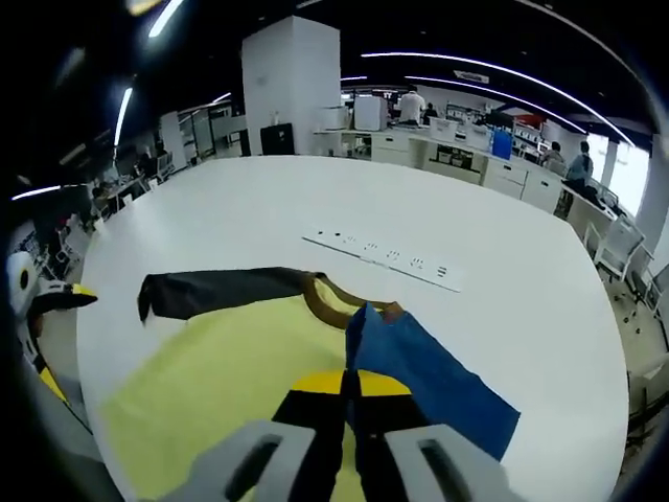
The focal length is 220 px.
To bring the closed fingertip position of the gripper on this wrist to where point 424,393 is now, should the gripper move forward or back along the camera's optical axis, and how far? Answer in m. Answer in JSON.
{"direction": "forward", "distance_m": 0.056}

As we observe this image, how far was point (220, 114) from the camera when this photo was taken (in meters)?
4.398

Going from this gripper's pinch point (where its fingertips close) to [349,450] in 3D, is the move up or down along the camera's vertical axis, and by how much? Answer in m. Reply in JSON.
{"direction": "down", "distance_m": 0.106}

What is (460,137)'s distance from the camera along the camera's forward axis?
71.59 inches

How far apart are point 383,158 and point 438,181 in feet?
5.053

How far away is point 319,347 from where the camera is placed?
0.233m

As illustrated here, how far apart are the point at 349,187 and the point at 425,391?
0.560 m

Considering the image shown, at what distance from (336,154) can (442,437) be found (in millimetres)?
3190

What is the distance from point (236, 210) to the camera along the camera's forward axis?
1.751 ft

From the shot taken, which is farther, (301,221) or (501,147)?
(501,147)

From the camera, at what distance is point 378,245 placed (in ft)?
1.266

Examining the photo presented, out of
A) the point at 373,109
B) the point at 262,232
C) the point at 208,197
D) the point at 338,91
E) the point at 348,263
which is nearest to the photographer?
the point at 348,263

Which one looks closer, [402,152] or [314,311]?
[314,311]

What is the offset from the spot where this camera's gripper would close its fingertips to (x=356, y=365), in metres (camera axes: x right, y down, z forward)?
(-0.005, 0.002, -0.008)

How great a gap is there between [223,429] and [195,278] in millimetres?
262

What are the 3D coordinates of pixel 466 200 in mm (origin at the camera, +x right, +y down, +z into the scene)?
(358, -197, 559)

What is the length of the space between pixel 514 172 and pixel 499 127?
13.622 ft

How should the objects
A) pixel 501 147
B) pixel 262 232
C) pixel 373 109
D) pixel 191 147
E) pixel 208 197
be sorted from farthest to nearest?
pixel 191 147 > pixel 373 109 > pixel 501 147 > pixel 208 197 > pixel 262 232

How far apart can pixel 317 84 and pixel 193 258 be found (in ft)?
9.606

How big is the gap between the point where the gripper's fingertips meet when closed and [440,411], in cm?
12.3

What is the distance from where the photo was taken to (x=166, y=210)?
24.60 inches

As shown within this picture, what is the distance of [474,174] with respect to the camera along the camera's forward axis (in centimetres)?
345.8

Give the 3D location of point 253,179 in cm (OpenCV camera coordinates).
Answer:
(-35.8, -34.2, 75.7)

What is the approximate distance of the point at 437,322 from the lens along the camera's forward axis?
256mm

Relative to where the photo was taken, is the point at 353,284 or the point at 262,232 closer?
the point at 353,284

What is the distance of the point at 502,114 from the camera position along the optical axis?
339.6 centimetres

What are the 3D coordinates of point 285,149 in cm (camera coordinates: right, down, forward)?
(-70.3, -139.8, 227.2)
